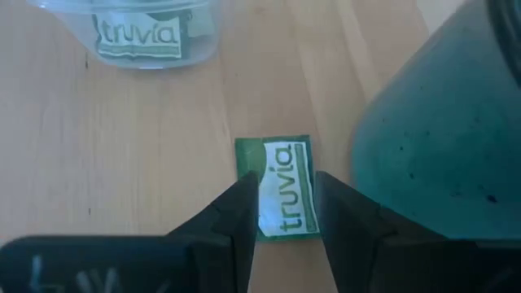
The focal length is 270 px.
Input: Is the gripper misaligned with the flat packet near 278,187 by more than 2 cm?
Output: No.
Input: what side of the teal mug near 431,146 is the gripper on, horizontally speaking, in this image?
Output: Left.
Input: Is the teal mug near 431,146 closer to the camera than the flat packet near 278,187? Answer closer if so, farther if not.
Output: Closer.
